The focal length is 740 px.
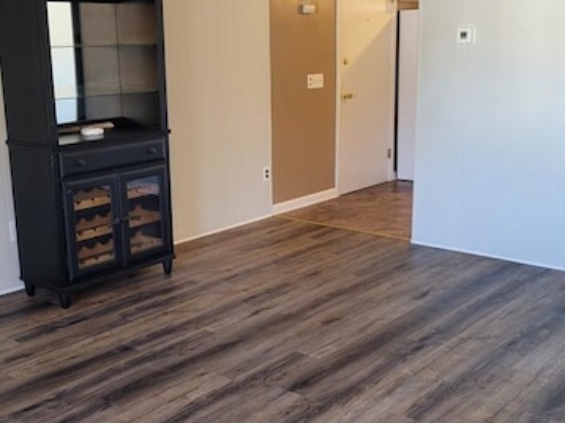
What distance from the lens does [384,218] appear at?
6.33 m

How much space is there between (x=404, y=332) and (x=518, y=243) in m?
1.59

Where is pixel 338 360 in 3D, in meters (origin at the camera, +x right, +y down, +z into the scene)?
(0.27, 0.72, 3.58)

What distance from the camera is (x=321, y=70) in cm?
668

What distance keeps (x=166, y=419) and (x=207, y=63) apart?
10.6 feet

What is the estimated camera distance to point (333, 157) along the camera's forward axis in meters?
7.01

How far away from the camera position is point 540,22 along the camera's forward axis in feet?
15.5

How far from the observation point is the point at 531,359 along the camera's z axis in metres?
3.59

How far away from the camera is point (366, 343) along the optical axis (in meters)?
3.77

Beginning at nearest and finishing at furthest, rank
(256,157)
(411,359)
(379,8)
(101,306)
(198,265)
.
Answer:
(411,359) < (101,306) < (198,265) < (256,157) < (379,8)

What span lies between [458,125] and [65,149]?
2678mm

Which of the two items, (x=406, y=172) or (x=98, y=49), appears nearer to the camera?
(x=98, y=49)

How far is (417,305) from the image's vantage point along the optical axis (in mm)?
4295

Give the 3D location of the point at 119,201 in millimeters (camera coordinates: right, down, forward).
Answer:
(-995, -62, 4465)

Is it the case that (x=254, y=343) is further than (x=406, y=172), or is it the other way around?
(x=406, y=172)

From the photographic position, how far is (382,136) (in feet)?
25.1

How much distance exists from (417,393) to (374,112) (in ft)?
15.1

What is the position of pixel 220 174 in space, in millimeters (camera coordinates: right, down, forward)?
(-498, -294, 5868)

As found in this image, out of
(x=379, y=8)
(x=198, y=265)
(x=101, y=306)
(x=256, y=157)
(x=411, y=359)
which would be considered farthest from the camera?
(x=379, y=8)

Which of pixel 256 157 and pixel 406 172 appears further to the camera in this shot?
pixel 406 172

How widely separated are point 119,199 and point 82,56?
919 mm

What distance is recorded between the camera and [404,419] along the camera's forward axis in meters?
3.03

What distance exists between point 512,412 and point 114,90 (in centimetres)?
309
